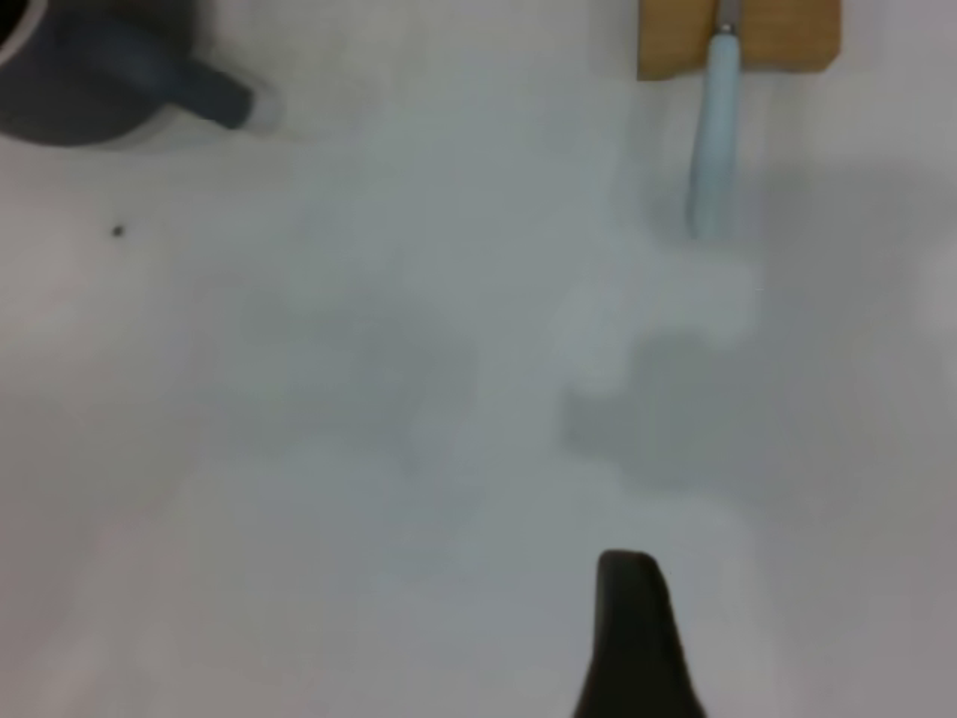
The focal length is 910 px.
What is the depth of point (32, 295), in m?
0.38
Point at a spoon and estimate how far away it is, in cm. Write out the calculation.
Pixel: (715, 133)
Edges: (699, 117), (738, 122)
Size in the image = sqrt((738 - 699)**2 + (122 - 117)**2) = 39 px
Physical size ~ 1.2 cm
Depth = focal length * physical size / size in the image = 910 * 1.2 / 39 = 28.0 cm
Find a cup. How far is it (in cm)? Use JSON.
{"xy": [74, 90], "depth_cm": 29.1}
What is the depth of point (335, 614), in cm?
36.9
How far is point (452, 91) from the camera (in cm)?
34.3
